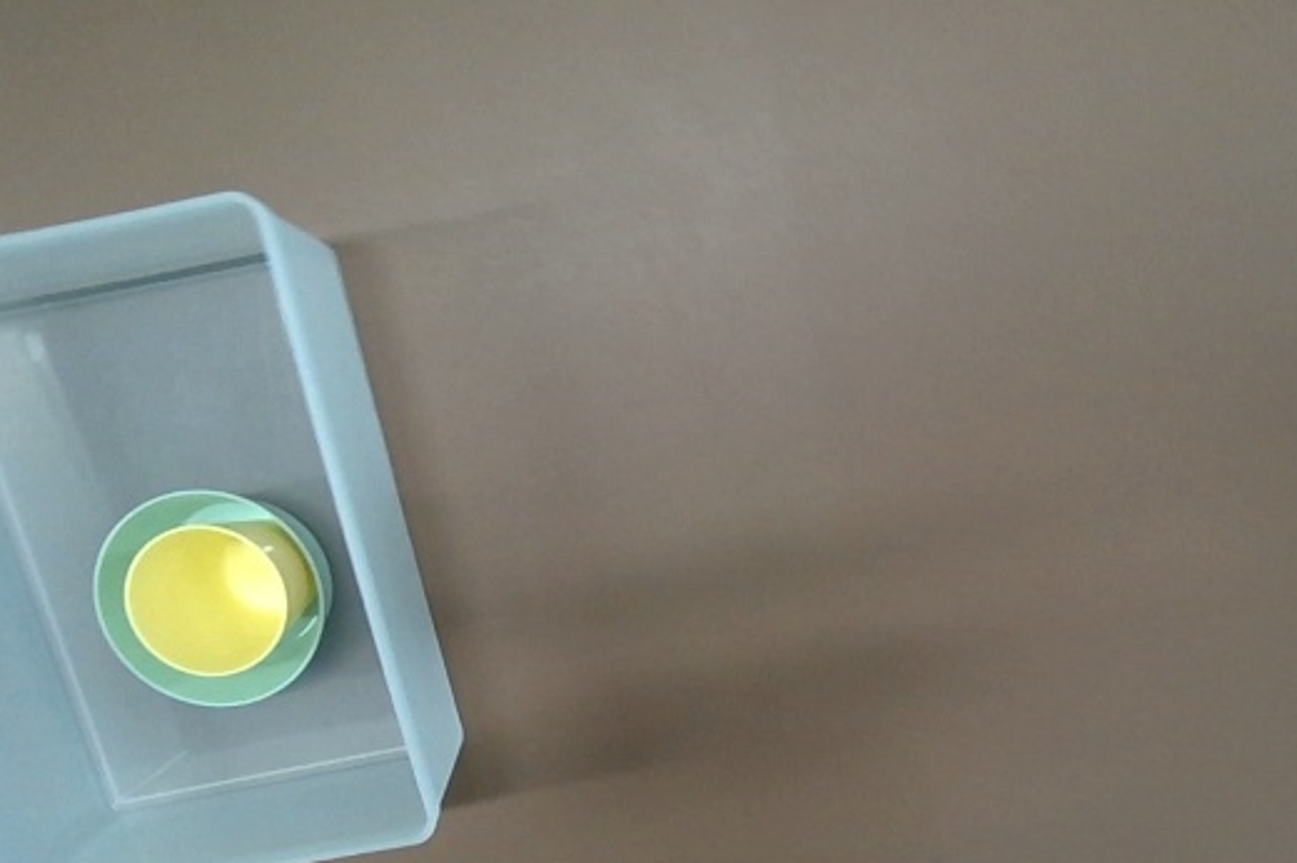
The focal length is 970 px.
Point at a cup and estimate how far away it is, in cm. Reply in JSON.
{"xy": [205, 599], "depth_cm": 49.9}
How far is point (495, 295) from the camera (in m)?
0.532
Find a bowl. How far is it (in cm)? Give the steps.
Location: (113, 609)
Edges: (180, 702), (238, 498)
Apparent span = sqrt((238 - 180)^2 + (702 - 498)^2) = 212 px
True span ≈ 11.6 cm
Depth = focal length * true span / apparent span = 970 * 11.6 / 212 = 53.1 cm
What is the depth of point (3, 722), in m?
0.525
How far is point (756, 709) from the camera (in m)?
0.592
